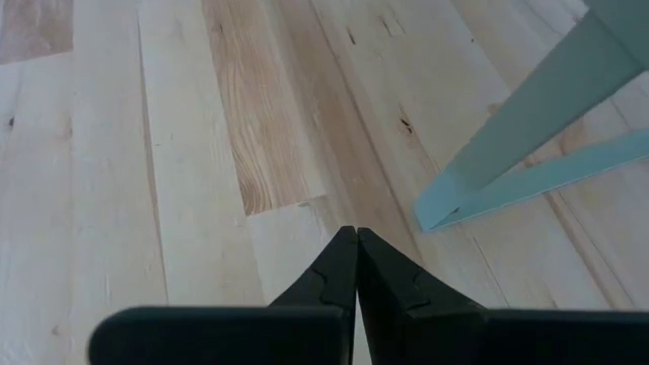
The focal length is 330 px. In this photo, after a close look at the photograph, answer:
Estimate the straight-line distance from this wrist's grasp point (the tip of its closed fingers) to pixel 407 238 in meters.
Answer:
0.07

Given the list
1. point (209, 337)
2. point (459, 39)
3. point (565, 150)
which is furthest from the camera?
point (459, 39)

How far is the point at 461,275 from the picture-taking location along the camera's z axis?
16.0cm

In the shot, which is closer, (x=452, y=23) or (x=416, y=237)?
(x=416, y=237)

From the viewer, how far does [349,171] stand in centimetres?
18.2

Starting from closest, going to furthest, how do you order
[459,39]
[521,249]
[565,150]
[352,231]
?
1. [352,231]
2. [521,249]
3. [565,150]
4. [459,39]

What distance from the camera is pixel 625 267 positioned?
6.42 inches

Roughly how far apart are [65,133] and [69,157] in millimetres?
18

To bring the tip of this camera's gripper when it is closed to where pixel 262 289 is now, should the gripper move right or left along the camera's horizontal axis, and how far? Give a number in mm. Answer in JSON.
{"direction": "left", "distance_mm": 40}

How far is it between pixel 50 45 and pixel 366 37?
0.21 meters

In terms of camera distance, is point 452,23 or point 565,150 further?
point 452,23

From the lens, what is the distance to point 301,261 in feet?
0.53

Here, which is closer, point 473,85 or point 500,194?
point 500,194

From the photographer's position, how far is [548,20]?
23.3cm

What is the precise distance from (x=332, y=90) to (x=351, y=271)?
0.15 meters

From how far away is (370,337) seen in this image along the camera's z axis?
0.09m

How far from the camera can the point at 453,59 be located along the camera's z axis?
0.714 ft

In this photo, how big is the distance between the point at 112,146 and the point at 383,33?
7.26 inches

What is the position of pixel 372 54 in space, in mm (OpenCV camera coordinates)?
(31, -86, 218)

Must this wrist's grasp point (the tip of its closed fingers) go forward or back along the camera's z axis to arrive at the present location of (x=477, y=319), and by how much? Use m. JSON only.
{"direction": "back", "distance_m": 0.072}

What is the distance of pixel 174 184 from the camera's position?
0.581 feet

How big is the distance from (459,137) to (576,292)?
9.6 cm

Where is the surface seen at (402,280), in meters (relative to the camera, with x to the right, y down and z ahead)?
(0.016, 0.020, 0.070)

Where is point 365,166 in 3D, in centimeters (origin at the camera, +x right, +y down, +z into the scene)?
(2.2, -1.0, 18.3)

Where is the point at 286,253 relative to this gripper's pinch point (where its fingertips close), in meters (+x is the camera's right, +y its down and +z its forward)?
(-0.030, 0.015, 0.053)

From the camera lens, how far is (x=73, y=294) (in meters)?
0.15
